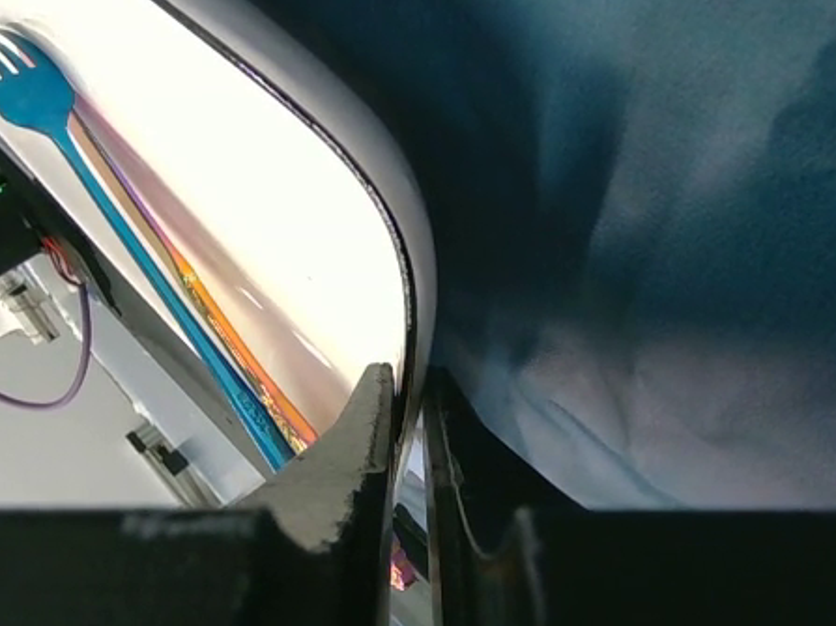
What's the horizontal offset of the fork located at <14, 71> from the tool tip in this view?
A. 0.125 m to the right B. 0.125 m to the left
B
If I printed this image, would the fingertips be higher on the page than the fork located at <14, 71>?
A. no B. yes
A
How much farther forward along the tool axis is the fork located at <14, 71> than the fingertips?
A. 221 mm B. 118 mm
B
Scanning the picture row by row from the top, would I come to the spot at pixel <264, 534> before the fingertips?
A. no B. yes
A
